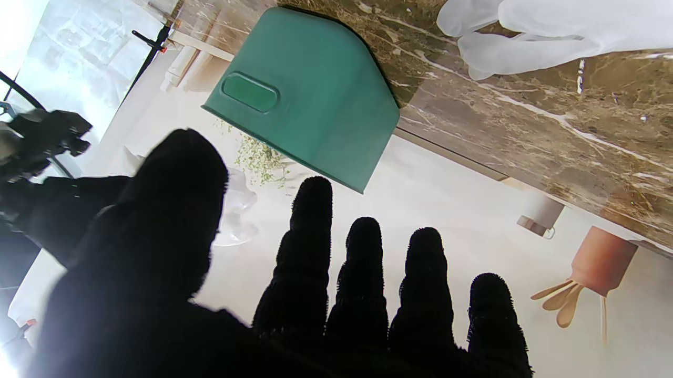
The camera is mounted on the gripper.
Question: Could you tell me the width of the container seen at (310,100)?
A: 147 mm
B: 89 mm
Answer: A

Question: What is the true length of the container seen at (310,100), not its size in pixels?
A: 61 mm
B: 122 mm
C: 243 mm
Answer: C

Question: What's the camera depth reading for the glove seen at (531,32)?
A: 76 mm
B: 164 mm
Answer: B

